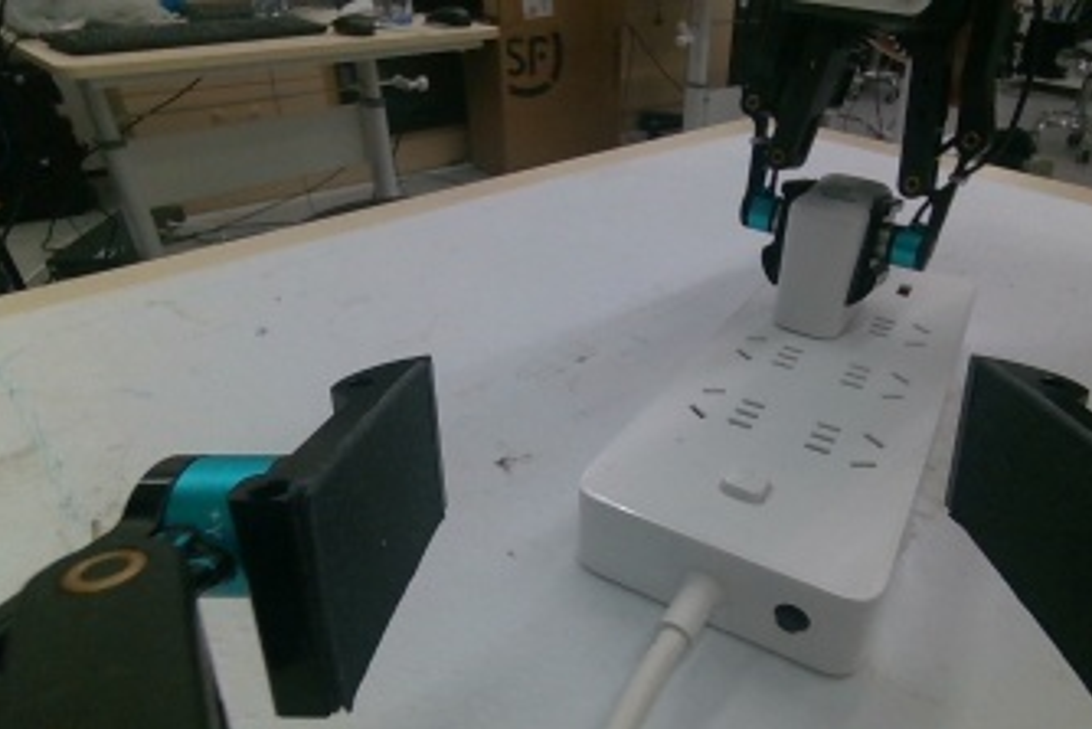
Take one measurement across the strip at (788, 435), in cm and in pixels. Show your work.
Actual size ≈ 8.2 cm
Edge pixels: (671, 389), (916, 487)
Apparent size = √((916 - 671)² + (487 - 389)²) = 264 px
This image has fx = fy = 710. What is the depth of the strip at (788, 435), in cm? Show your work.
Distance from the camera = focal length × actual size / apparent size = 710 × 8.2 / 264 = 22.1 cm
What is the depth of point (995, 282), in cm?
39.5
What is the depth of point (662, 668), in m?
0.17
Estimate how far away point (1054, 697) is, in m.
0.18
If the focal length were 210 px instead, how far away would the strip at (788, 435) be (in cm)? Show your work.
Distance from the camera = focal length × actual size / apparent size = 210 × 8.2 / 264 = 6.5 cm
